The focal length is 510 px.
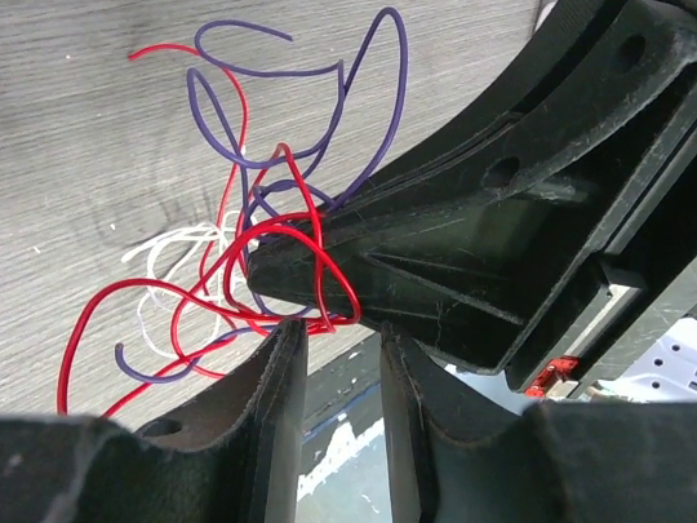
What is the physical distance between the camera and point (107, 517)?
0.03 metres

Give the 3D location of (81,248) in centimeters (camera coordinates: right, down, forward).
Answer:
(-12.8, -0.6, 24.3)

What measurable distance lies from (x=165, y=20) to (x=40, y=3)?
5.1 cm

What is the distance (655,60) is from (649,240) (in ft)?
0.15

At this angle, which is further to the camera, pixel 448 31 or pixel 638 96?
pixel 448 31

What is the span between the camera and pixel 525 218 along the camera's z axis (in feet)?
0.42

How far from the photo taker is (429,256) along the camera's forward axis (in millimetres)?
139

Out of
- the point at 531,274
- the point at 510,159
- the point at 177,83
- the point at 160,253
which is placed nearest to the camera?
the point at 510,159

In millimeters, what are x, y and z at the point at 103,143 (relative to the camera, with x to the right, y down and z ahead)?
(-112, -54, 232)

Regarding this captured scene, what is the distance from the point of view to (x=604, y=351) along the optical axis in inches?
5.02

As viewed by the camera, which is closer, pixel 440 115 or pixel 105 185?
pixel 105 185

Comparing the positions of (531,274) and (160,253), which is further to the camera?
(160,253)

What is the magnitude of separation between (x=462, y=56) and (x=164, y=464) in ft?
1.31

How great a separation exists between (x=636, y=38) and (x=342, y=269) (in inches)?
3.41

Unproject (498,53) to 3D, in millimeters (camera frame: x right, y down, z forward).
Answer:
(124, -171, 415)

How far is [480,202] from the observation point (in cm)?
11.6

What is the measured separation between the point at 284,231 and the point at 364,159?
0.743ft

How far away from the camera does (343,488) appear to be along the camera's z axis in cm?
49.4

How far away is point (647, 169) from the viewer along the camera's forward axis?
3.95 inches

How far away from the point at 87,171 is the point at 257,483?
209mm

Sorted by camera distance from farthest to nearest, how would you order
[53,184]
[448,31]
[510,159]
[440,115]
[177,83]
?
[440,115]
[448,31]
[177,83]
[53,184]
[510,159]

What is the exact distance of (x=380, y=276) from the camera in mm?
145

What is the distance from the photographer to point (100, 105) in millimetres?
225
